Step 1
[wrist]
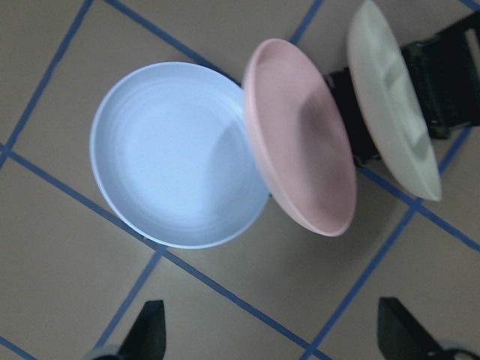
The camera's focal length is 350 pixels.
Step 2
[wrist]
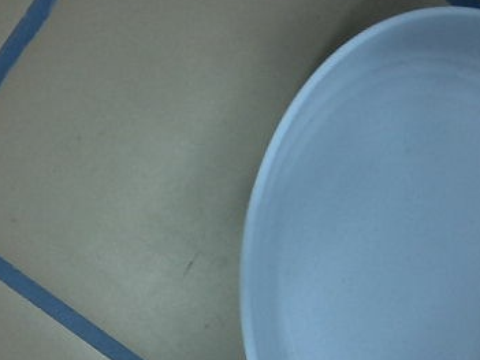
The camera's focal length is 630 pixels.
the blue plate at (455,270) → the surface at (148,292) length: 5.8 inches.
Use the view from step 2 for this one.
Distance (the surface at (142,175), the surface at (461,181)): 5.9 inches.
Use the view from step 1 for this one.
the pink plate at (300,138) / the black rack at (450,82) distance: 7.9 inches.
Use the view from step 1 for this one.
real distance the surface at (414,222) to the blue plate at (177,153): 12.3 inches.
